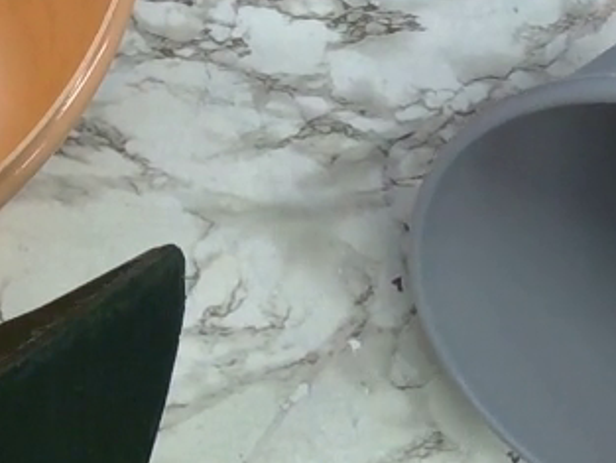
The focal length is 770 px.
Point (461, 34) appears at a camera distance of 51.4 cm.
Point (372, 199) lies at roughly 47.7 cm from the camera.
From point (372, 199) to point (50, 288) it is 18.5 cm.
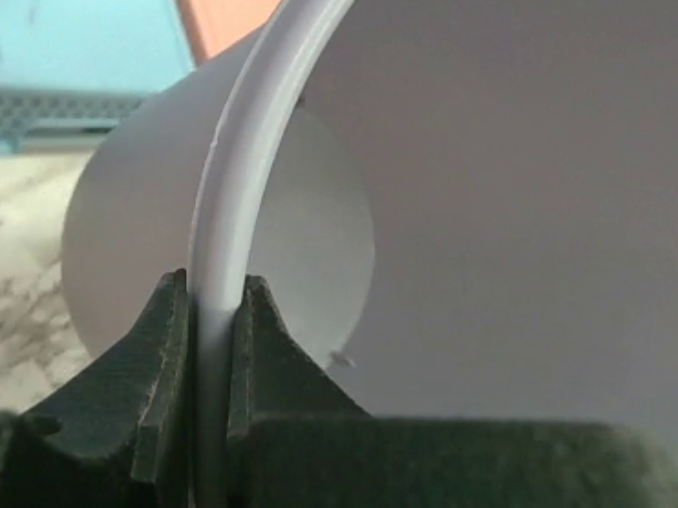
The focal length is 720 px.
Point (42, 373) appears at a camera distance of 49.1 cm.
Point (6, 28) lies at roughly 44.2 cm from the camera.
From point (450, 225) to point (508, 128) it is 4.4 cm.
